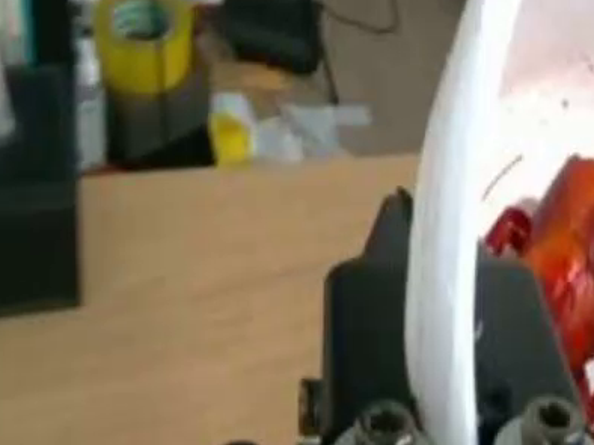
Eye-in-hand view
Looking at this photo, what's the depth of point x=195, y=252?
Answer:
66.4 cm
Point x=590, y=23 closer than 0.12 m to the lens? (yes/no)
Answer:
no
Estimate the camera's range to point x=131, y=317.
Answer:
61.1 cm
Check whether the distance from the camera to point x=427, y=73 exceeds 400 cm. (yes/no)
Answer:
no
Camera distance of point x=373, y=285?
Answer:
13.0 cm
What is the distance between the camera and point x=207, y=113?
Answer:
101.7 cm
